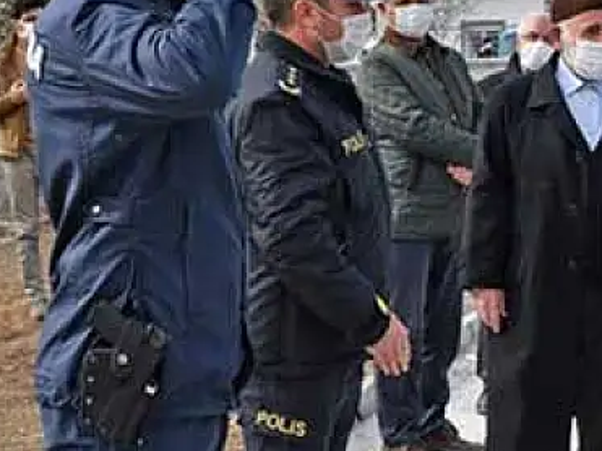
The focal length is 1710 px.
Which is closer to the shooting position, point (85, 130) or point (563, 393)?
point (85, 130)

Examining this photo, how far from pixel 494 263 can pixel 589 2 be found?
100 centimetres

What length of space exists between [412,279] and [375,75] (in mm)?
979

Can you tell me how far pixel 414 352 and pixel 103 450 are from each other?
13.8ft

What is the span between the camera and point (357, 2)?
451cm

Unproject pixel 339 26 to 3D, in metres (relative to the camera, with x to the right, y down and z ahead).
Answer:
(0.10, -0.52, 4.51)

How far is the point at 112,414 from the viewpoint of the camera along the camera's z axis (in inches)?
134

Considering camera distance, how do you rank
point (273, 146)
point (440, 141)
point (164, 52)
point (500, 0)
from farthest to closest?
point (500, 0) > point (440, 141) > point (273, 146) > point (164, 52)

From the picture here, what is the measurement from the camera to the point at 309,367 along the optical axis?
4.39m

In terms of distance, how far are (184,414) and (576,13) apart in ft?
9.92

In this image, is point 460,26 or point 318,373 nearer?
point 318,373

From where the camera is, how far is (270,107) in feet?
14.3

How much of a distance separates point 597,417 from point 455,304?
2.28 m

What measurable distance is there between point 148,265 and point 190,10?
52 cm

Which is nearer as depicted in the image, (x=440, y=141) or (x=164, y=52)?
(x=164, y=52)

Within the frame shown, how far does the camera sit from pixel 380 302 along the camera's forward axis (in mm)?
4417

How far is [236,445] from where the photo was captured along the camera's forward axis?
7.61m

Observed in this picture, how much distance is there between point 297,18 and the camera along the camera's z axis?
449 centimetres

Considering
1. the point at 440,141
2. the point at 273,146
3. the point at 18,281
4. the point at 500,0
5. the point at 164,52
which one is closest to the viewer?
the point at 164,52

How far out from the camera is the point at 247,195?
4407mm

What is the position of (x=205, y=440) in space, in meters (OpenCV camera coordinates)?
(-0.20, 0.45, 3.57)

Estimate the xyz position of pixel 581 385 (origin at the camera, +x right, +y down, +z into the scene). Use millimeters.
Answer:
(989, 562, 5959)

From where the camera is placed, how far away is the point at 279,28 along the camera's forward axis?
453cm
